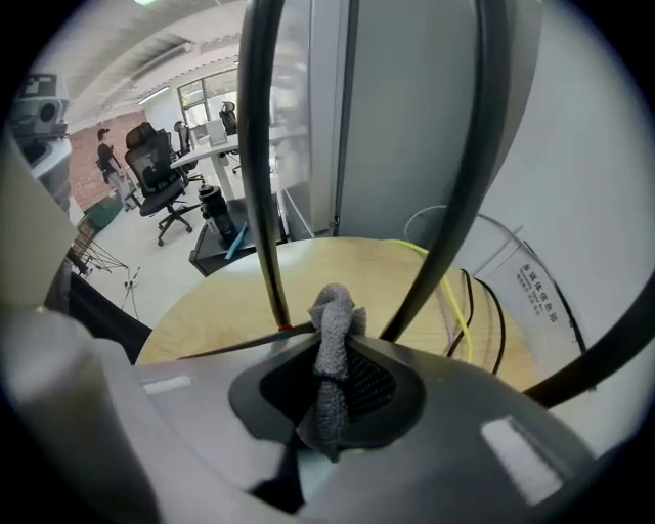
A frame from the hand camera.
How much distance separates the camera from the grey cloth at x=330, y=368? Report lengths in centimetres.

About 8.1 centimetres from the camera.

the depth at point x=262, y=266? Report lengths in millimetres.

About 92 millimetres.

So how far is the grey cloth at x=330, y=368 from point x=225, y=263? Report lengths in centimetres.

Just about 62.2 centimetres.

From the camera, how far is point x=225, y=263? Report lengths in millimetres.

Its depth is about 545 millimetres.

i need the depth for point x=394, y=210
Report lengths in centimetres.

Looks like 35.3 centimetres.

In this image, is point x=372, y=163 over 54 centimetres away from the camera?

no

